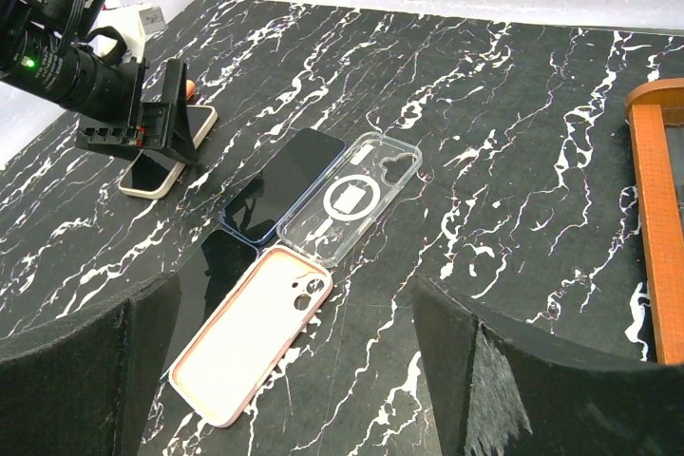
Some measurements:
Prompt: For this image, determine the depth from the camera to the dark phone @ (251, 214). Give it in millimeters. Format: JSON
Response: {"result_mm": 420}

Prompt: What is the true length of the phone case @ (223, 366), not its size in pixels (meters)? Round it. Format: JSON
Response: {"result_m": 0.15}

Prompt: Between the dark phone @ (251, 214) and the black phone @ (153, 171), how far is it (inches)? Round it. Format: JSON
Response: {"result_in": 7}

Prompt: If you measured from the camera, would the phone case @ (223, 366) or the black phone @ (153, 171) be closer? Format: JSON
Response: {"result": "phone case"}

